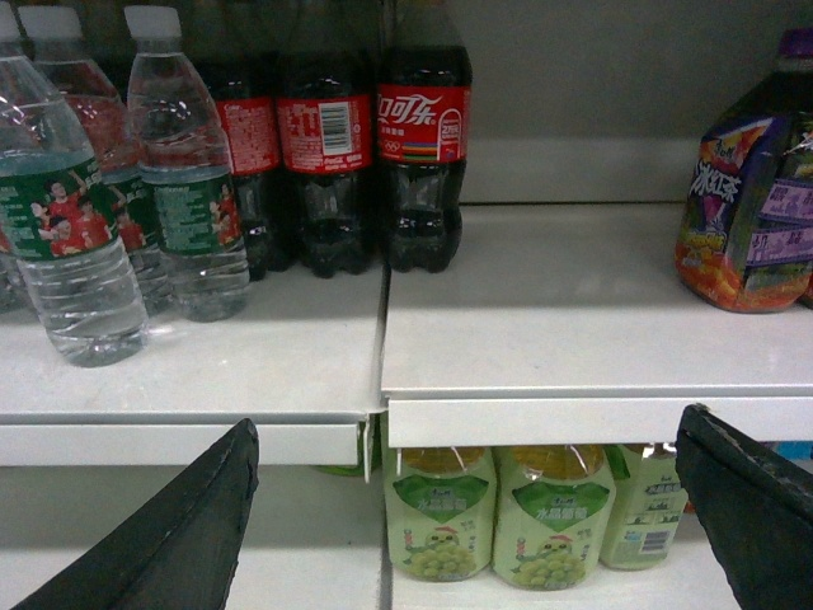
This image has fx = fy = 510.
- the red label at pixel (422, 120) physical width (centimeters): 7
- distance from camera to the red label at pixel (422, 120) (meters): 0.40
